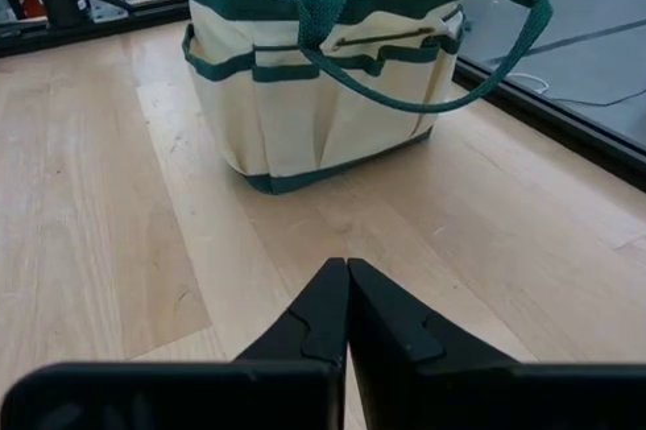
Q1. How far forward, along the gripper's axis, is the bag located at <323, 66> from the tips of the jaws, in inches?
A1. Around 5.2 in.

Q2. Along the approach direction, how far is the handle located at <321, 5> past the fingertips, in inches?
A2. Around 5.4 in.

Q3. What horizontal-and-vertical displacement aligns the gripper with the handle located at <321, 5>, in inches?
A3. Left: 0.0 in and up: 2.9 in.

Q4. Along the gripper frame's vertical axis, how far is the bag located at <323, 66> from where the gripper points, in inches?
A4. Up: 1.7 in.

